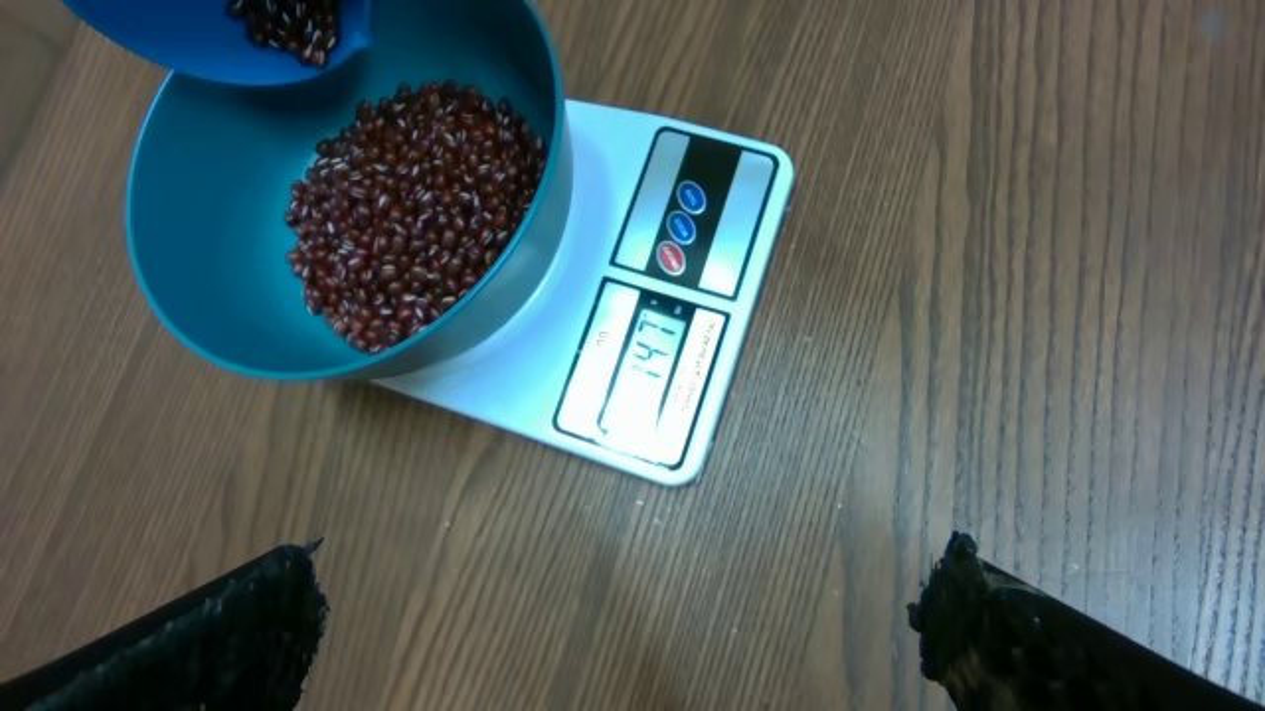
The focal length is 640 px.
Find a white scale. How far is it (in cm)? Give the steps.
Pixel: (599, 376)
Edge pixels: (537, 440), (645, 115)
Apparent size = √((645 - 537)² + (440 - 115)²) = 342 px
Actual size ≈ 15.0 cm
Depth = focal length × actual size / apparent size = 640 × 15.0 / 342 = 28.1 cm
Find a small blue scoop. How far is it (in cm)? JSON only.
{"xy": [182, 32], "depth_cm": 23.7}
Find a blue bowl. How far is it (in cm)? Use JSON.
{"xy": [230, 137], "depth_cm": 26.2}
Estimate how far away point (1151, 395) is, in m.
0.238
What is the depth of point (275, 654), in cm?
8.5
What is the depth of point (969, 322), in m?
0.258
